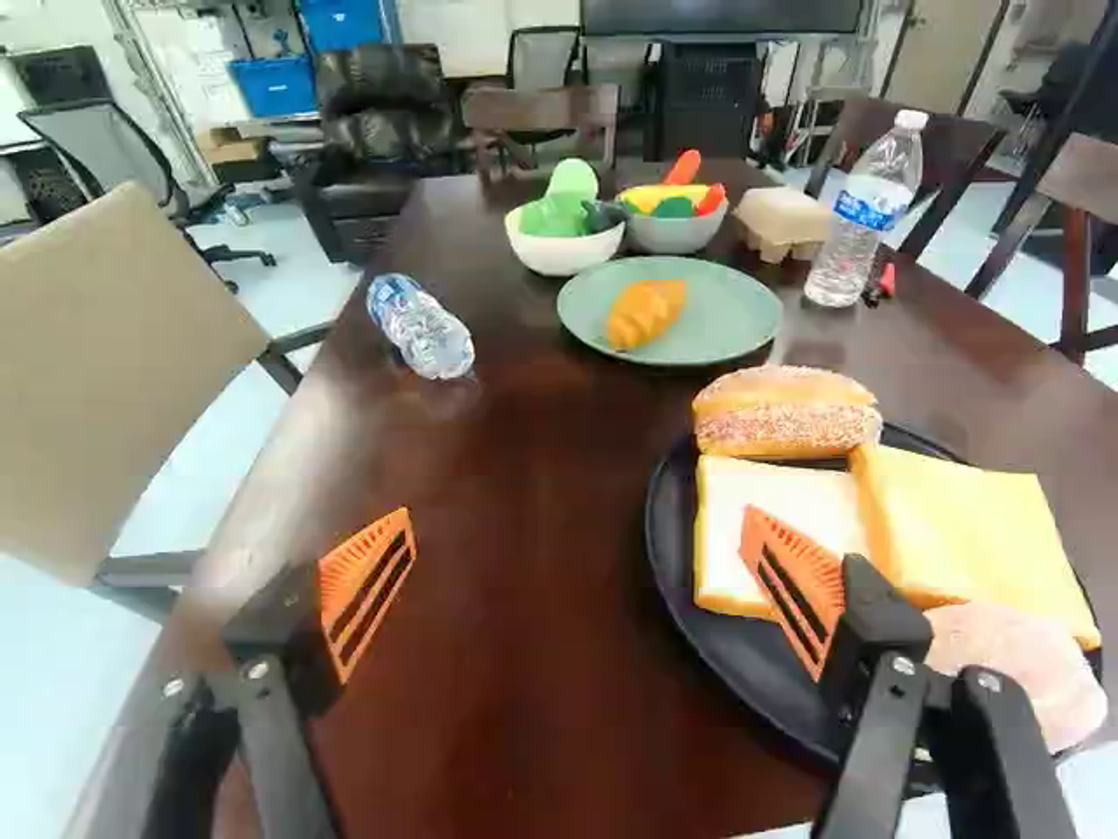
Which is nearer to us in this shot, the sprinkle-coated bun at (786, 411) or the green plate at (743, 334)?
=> the sprinkle-coated bun
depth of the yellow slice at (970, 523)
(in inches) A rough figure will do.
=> 9 inches
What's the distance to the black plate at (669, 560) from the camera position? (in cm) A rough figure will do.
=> 26 centimetres
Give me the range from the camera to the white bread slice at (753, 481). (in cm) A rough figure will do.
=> 28 centimetres
